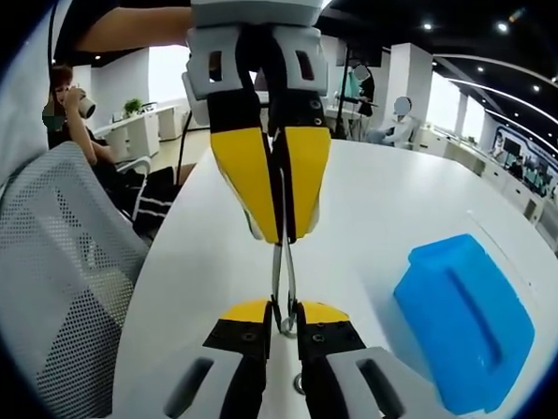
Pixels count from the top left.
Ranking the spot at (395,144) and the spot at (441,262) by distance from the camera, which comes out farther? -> The spot at (395,144)
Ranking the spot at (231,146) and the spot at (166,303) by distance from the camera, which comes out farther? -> The spot at (166,303)
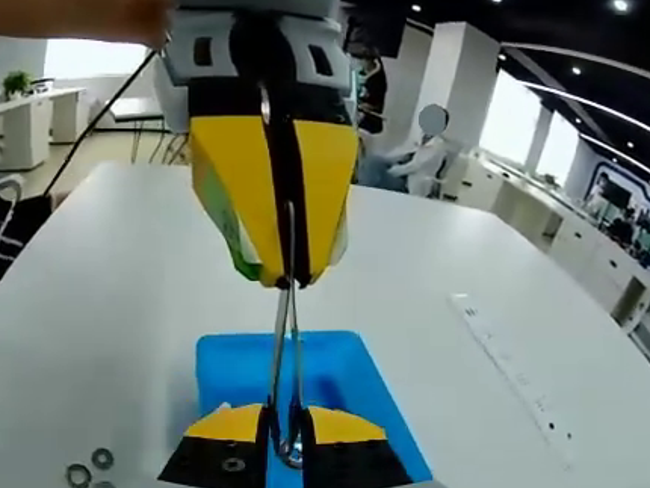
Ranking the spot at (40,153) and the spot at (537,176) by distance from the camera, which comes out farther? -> The spot at (537,176)
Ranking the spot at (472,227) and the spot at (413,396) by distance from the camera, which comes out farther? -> The spot at (472,227)
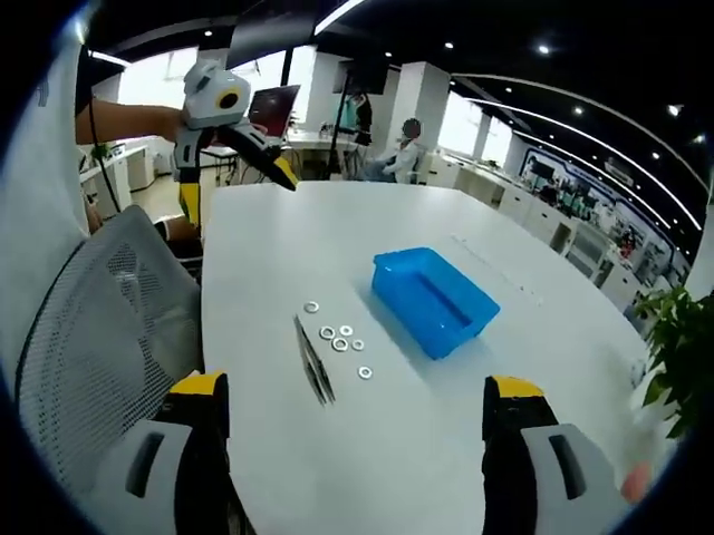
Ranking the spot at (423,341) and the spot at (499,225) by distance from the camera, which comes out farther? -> The spot at (499,225)
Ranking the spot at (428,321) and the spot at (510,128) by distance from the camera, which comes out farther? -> The spot at (510,128)
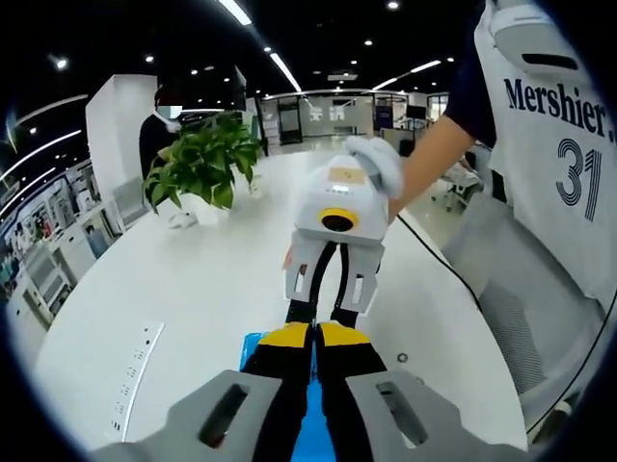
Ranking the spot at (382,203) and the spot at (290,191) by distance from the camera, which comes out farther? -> The spot at (290,191)
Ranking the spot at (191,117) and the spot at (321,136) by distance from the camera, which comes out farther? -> The spot at (321,136)
